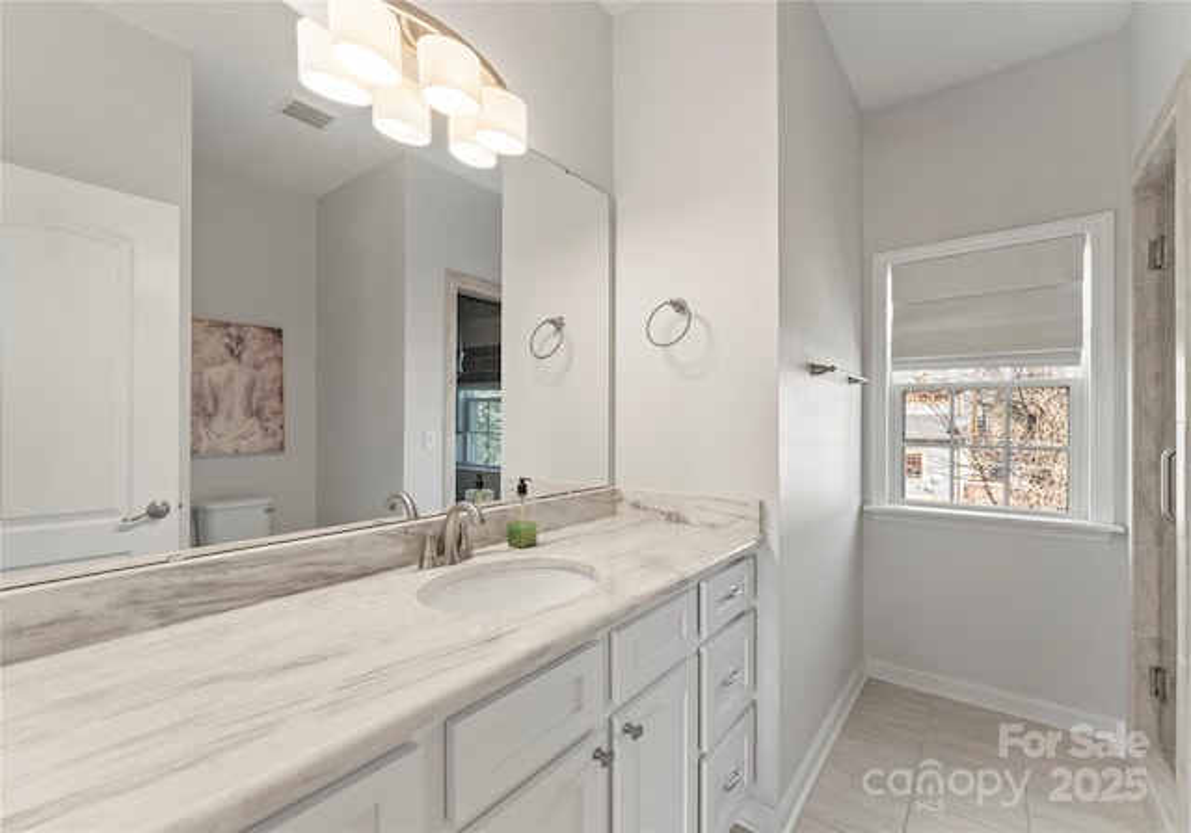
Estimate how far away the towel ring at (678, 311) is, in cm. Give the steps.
Endpoints: (669, 298), (669, 348)
Actual span ≈ 17.7 cm
Apparent span = 348 - 298 = 50 px
Focal length ≈ 540 px
Distance from the camera = focal length · actual span / apparent span = 540 · 17.7 / 50 = 191.2 cm
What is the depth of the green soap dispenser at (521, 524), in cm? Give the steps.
Endpoints: (522, 477), (522, 548)
Actual span ≈ 20.2 cm
Apparent span = 548 - 477 = 71 px
Distance from the camera = focal length · actual span / apparent span = 540 · 20.2 / 71 = 153.6 cm
